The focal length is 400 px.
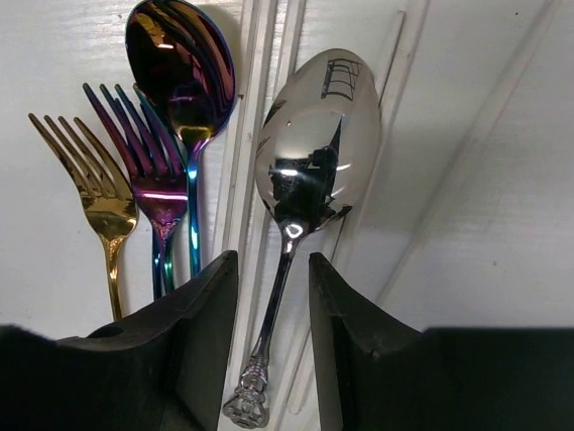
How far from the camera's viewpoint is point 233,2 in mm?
142

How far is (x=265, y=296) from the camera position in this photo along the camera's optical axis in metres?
0.19

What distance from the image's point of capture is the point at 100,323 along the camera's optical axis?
212 millimetres

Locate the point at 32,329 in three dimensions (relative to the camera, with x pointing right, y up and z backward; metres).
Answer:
(-0.143, -0.064, -0.220)

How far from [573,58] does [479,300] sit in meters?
0.10

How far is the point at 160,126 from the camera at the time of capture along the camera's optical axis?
0.16 m

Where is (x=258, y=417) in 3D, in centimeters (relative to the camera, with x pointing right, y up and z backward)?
(-1.6, -11.4, -22.3)

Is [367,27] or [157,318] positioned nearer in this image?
[157,318]

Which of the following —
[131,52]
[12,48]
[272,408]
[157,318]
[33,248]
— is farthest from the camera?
[272,408]

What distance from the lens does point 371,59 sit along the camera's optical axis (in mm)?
144

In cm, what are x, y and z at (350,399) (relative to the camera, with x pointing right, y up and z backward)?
(1.0, -2.8, -6.1)

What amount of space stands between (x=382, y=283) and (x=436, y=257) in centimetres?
2.6

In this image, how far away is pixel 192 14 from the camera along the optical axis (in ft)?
0.42

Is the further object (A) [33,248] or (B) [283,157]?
(A) [33,248]

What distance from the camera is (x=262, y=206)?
17.2cm

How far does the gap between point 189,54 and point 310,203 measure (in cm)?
6.7

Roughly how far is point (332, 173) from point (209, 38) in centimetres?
6.3

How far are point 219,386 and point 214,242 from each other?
0.238ft

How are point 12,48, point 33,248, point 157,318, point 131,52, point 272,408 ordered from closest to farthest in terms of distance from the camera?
point 157,318
point 131,52
point 12,48
point 33,248
point 272,408

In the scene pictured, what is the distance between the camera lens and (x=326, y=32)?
14.2 cm

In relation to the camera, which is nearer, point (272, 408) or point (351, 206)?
point (351, 206)

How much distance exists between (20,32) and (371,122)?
5.68 inches

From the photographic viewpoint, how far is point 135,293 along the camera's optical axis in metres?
0.20
